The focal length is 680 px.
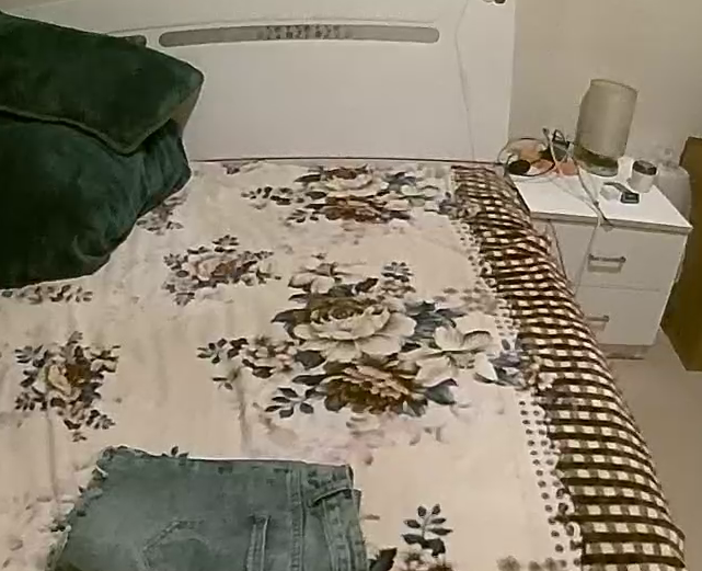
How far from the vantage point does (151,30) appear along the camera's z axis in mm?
1703

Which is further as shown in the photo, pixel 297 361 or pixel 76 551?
pixel 297 361

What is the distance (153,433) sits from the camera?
92.5cm

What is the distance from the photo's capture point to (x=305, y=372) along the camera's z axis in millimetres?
1050

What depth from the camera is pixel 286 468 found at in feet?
2.54

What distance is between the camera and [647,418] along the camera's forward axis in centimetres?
174.3

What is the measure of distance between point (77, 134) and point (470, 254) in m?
0.89

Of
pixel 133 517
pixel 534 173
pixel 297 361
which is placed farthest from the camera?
pixel 534 173

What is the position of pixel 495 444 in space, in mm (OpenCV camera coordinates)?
(205, 218, 914)

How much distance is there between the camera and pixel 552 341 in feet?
3.73

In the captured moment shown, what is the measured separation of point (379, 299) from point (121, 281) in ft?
1.64

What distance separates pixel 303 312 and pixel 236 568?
0.59 meters

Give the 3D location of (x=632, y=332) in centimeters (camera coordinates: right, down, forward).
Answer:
(84.2, 11.3, 190.0)

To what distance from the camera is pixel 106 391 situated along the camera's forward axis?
1.00m

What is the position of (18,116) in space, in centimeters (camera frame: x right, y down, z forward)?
(-74.8, -42.1, 139.3)

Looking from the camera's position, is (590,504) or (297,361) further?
(297,361)

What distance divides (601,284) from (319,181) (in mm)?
818

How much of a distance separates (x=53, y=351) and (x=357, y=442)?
558 mm

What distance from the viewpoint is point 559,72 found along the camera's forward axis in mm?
1843

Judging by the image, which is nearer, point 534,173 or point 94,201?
point 94,201

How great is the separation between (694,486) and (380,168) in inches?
45.61

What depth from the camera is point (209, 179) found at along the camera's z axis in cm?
167.9

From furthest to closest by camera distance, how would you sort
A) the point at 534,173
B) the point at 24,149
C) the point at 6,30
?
1. the point at 534,173
2. the point at 6,30
3. the point at 24,149
